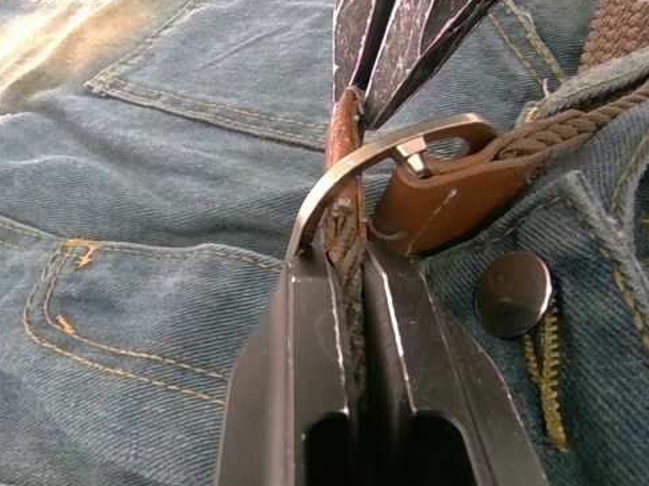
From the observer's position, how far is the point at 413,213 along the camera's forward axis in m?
0.093

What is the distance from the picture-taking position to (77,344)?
0.142 m

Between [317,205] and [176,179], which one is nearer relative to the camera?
[317,205]

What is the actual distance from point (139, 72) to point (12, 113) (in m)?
0.065

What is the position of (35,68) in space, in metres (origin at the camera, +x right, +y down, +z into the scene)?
(-0.149, -0.090, 0.255)

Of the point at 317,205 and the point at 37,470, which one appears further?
the point at 37,470

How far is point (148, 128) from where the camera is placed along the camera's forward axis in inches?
7.99

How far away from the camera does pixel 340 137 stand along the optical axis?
0.095m

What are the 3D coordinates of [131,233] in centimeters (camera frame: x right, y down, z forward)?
(-6.3, -0.3, 16.5)

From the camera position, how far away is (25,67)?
27.6 cm

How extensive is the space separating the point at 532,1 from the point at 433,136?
124 mm

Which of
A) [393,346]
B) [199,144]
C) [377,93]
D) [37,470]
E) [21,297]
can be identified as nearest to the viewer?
[393,346]

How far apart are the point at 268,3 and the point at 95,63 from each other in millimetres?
92

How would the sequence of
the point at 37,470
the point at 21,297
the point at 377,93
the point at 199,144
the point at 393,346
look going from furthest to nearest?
the point at 199,144, the point at 21,297, the point at 37,470, the point at 377,93, the point at 393,346

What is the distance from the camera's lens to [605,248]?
84mm

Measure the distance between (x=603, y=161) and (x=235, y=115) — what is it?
0.139 metres

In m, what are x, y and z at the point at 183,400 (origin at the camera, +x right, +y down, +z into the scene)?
(-0.034, 0.037, 0.122)

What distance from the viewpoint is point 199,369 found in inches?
4.96

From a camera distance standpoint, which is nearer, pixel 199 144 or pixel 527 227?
pixel 527 227

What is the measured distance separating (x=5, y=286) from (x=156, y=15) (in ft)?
0.578

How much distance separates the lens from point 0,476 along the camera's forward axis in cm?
12.8

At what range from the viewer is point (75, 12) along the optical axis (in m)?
0.311

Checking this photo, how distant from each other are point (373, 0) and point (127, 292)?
104 mm
